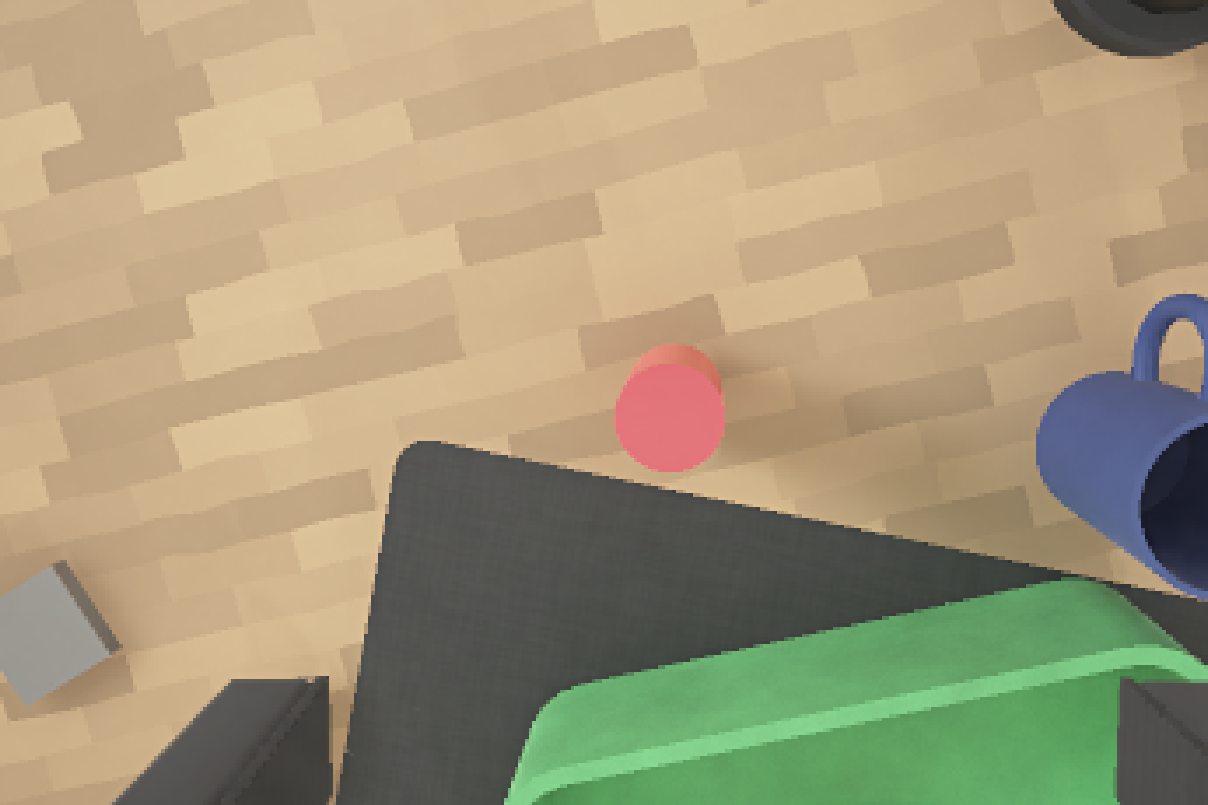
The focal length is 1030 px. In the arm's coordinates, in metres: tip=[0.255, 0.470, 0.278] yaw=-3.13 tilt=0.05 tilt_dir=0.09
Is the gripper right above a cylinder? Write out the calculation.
Cylinder: at (670, 411)
Going straight down, the gripper lands at: (710, 423)
Error right in the image ≈ -0.015 m
Error up in the image ≈ 0.005 m
Image right, in the arm's axes = (cos(yaw), sin(yaw)) = (cos(-3.13), sin(-3.13)) = (-1.000, -0.012)
Image up, in the arm's axes = (-sin(yaw), cos(yaw)) = (0.012, -1.000)
Move = error right × image right + error up × image up = -0.015 × (-1.000, -0.012) + 0.005 × (0.012, -1.000) = (0.015, -0.005) m
New position = tip + move = (0.255, 0.470) + (0.015, -0.005) = (0.270, 0.465) m
Length of the move = √(0.015² + (-0.005)²) = 0.016 m
Lined up (within 0.02 m)? 0.016 < 0.02, so yes
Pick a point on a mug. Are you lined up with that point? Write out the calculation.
Mug: at (1206, 488)
Going straight down, the gripper lands at: (710, 423)
Error right in the image ≈ 0.203 m
Error up in the image ≈ -0.033 m
Image right, in the arm's axes = (cos(yaw), sin(yaw)) = (cos(-3.13), sin(-3.13)) = (-1.000, -0.012)
Image up, in the arm's axes = (-sin(yaw), cos(yaw)) = (0.012, -1.000)
Move = error right × image right + error up × image up = 0.203 × (-1.000, -0.012) + (-0.033) × (0.012, -1.000) = (-0.203, 0.031) m
New position = tip + move = (0.255, 0.470) + (-0.203, 0.031) = (0.052, 0.501) m
Length of the move = √((-0.203)² + 0.031²) = 0.205 m
Lined up (within 0.02 m)? 0.205 ≥ 0.02, so no
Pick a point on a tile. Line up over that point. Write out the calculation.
Tile: at (43, 631)
Going straight down, the gripper lands at: (710, 423)
Error right in the image ≈ -0.304 m
Error up in the image ≈ -0.109 m
Image right, in the arm's axes = (cos(yaw), sin(yaw)) = (cos(-3.13), sin(-3.13)) = (-1.000, -0.012)
Image up, in the arm's axes = (-sin(yaw), cos(yaw)) = (0.012, -1.000)
Move = error right × image right + error up × image up = -0.304 × (-1.000, -0.012) + (-0.109) × (0.012, -1.000) = (0.303, 0.113) m
New position = tip + move = (0.255, 0.470) + (0.303, 0.113) = (0.558, 0.583) m
Length of the move = √(0.303² + 0.113²) = 0.323 m
Lined up to begin with (within 0.02 m)? 0.323 ≥ 0.02, so no
